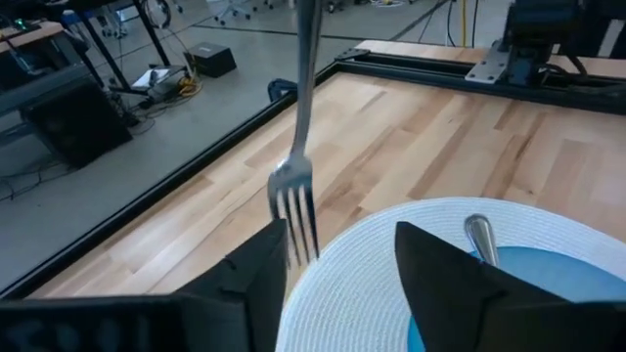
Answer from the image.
How far from the camera would you say the surface at (28, 209) is? Measure in centimeters. No need to be exact.
About 205cm
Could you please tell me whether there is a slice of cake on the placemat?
No, there is no slice of cake visible on the placemat.
How far do you reckon the surface at (603, 102) is from the point seen at (479, 235)? Measure in centimeters. No need to be exact.
About 37cm
how far the surface at (90, 71) from the surface at (63, 19)
Measure in centimeters. No need to be exact.
About 58cm
Who's closer to the camera, the surface at (436, 77) or the point seen at (479, 235)?
The point seen at (479, 235)
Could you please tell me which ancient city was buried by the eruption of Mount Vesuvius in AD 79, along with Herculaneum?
Pompeii
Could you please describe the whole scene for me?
A metal fork hangs with its tines down near two black gripper fingers, above a light wooden tabletop with a black frame. To the right, a blue plate sits on a round white placemat, with the end of a metal utensil showing over the plate. Behind the table is a grey floor with cables, dark boxes and other equipment.
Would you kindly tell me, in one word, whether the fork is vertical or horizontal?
Vertical
